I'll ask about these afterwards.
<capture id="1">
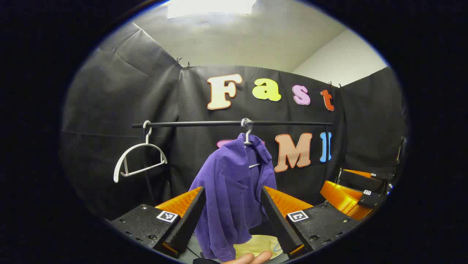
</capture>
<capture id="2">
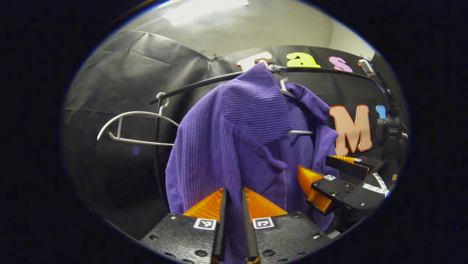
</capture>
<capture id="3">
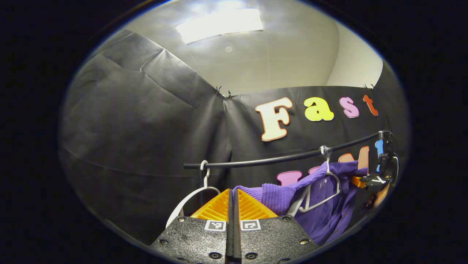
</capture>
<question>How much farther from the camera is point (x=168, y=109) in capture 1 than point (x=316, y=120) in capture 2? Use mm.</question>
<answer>443 mm.</answer>
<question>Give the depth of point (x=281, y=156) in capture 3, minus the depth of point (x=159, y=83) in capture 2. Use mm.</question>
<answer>171 mm.</answer>
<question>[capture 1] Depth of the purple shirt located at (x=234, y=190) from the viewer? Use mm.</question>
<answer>Around 281 mm.</answer>
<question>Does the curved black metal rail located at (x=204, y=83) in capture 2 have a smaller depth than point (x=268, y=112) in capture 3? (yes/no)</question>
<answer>Yes.</answer>
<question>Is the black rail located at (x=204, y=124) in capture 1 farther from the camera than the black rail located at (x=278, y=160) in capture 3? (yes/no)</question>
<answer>Yes.</answer>
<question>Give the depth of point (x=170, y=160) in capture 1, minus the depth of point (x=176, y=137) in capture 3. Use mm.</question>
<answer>249 mm.</answer>
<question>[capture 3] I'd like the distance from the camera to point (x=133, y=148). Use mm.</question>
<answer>Around 243 mm.</answer>
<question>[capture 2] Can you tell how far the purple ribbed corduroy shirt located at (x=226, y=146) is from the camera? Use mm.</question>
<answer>Around 111 mm.</answer>
